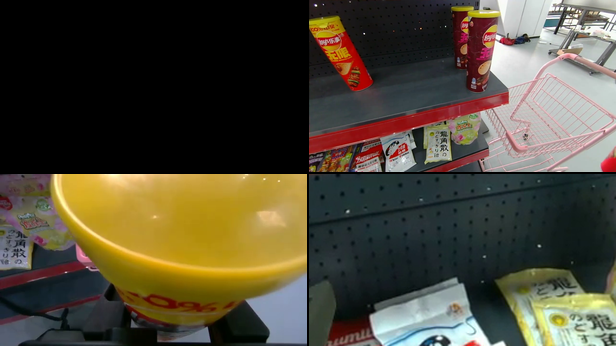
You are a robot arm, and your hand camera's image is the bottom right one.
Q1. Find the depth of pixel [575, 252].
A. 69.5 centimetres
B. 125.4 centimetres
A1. A

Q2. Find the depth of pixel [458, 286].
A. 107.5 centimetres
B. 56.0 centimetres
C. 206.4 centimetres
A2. B

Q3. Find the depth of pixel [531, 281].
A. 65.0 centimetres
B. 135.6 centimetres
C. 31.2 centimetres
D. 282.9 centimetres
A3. A

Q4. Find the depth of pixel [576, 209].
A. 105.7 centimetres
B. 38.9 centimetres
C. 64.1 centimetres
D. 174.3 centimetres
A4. C

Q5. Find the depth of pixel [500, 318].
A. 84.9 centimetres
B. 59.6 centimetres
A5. B

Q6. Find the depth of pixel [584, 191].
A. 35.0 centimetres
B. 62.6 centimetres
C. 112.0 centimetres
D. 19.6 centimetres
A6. B

